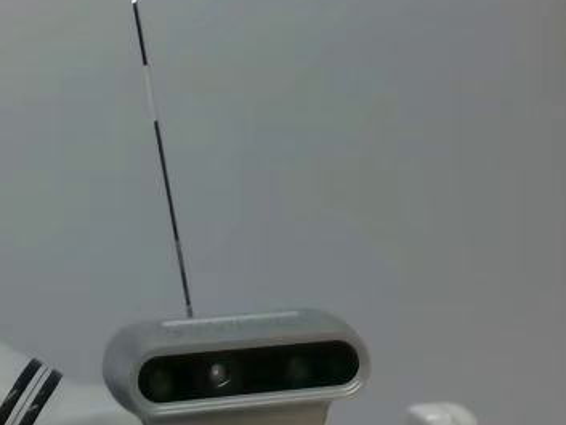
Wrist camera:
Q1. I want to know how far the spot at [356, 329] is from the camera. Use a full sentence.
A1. The spot at [356, 329] has a depth from the camera of 911 mm.

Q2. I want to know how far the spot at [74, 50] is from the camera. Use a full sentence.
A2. The spot at [74, 50] has a depth from the camera of 853 mm.

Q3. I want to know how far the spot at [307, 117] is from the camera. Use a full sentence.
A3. The spot at [307, 117] has a depth from the camera of 891 mm.

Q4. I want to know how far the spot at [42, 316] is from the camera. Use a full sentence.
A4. The spot at [42, 316] has a depth from the camera of 864 mm.

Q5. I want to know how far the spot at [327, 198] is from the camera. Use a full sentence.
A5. The spot at [327, 198] has a depth from the camera of 899 mm.

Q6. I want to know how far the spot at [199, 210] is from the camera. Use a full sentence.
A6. The spot at [199, 210] has a depth from the camera of 881 mm.

